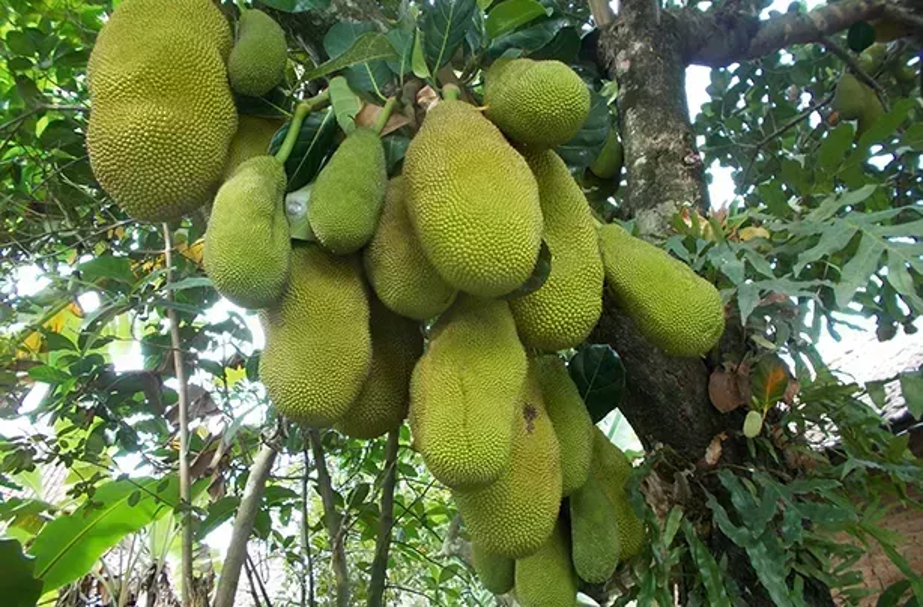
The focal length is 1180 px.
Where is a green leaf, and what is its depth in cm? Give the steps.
Location: (98, 528)
Edges: (35, 570), (175, 477)
Size in the image = √((175 − 35)² + (570 − 477)²) = 168 px
Actual size ≈ 51.3 cm
Depth = focal length × actual size / size in the image = 1180 × 51.3 / 168 = 360.3 cm
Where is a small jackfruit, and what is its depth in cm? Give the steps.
Location: (568, 263)
Edges: (561, 349), (562, 161)
Size in the image = √((562 − 561)² + (349 − 161)²) = 188 px
Actual size ≈ 34.0 cm
Depth = focal length × actual size / size in the image = 1180 × 34.0 / 188 = 213.4 cm
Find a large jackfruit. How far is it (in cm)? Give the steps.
Location: (472, 202)
Edges: (441, 102), (502, 293)
Size in the image = √((502 − 441)² + (293 − 102)²) = 201 px
Actual size ≈ 33.1 cm
Depth = focal length × actual size / size in the image = 1180 × 33.1 / 201 = 194.3 cm
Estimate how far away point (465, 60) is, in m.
2.40
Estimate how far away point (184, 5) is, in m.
2.24
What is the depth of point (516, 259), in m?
1.90
